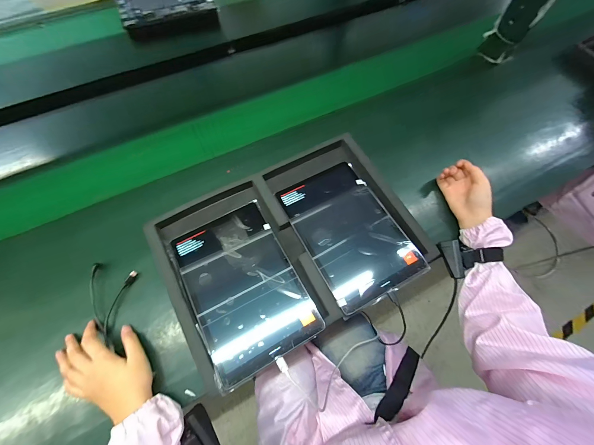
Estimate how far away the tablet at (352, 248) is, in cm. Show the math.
Edges: (318, 173), (387, 292)
True size ≈ 24.8 cm
Size in the image = √((387 - 318)² + (292 - 173)²) = 138 px
Focal length ≈ 250 px
Distance from the camera = focal length × true size / size in the image = 250 × 24.8 / 138 = 44.9 cm
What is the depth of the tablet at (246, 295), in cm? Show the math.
Edges: (203, 225), (271, 362)
True size ≈ 25.1 cm
Size in the image = √((271 - 203)² + (362 - 225)²) = 153 px
Distance from the camera = focal length × true size / size in the image = 250 × 25.1 / 153 = 41.0 cm
